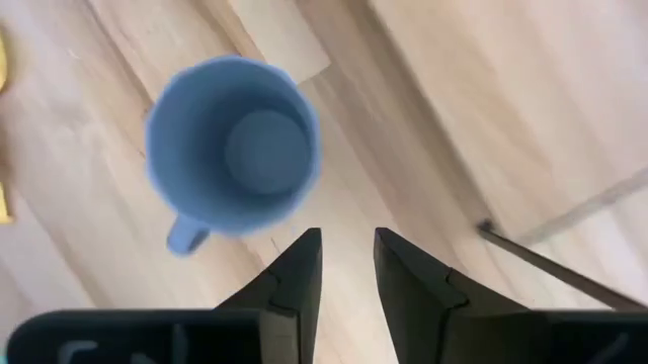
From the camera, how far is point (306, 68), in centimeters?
25.7 cm
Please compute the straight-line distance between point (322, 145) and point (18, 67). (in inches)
10.1 in
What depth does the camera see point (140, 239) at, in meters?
0.269 m
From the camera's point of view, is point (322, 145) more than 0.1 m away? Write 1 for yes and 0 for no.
1
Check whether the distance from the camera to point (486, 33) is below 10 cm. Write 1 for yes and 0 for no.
0
